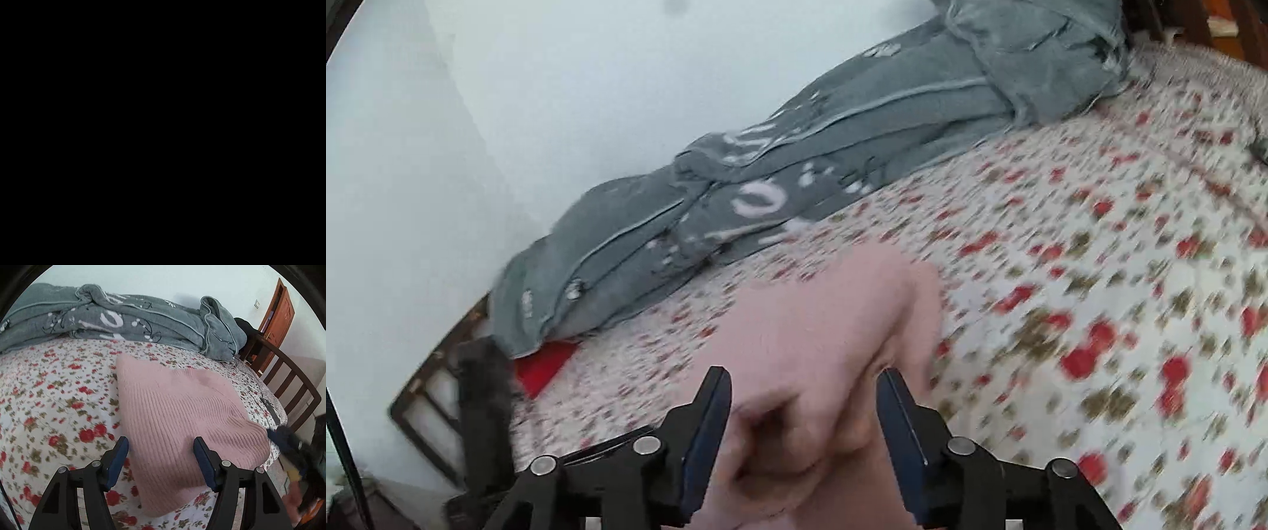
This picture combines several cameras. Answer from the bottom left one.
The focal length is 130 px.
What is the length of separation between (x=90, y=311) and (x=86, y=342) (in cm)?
12.7

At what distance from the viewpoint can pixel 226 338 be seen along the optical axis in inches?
20.66

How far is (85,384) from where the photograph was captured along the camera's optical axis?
21.3cm

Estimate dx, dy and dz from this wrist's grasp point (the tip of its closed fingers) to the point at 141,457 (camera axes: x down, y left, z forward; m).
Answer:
(0.014, 0.018, -0.020)

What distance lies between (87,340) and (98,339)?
44 millimetres

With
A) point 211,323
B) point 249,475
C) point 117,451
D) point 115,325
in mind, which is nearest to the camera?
point 249,475

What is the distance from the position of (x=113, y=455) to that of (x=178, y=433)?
6.8 centimetres

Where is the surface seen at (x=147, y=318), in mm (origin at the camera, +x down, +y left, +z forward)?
(-346, 50, 404)

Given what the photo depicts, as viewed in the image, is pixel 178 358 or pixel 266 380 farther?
pixel 266 380

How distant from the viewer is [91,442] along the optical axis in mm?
140

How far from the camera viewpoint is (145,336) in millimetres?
448

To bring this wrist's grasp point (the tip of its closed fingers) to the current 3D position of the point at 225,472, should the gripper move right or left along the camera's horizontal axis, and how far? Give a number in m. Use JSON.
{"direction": "right", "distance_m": 0.043}

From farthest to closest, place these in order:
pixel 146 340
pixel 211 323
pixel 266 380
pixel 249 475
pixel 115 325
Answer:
pixel 266 380
pixel 211 323
pixel 146 340
pixel 115 325
pixel 249 475

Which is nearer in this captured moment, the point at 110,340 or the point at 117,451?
the point at 117,451

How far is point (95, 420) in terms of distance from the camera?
16.7cm

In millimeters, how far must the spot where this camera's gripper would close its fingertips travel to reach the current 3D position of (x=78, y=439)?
108

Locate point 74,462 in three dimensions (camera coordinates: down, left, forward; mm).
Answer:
(67, 102, 113)

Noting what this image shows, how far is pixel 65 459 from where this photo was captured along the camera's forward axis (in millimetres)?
110

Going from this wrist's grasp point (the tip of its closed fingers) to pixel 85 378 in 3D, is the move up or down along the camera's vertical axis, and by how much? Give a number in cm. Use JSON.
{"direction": "up", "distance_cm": 9.5}

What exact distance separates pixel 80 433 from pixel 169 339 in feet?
1.649

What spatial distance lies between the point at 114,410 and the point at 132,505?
14.1cm

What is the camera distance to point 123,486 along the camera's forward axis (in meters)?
0.123

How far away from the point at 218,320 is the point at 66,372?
70.6cm

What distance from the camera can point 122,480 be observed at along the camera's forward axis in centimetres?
12.7

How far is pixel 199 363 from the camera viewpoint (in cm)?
48.4

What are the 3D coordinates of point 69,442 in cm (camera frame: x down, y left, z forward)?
(4.7, 11.8, 12.7)
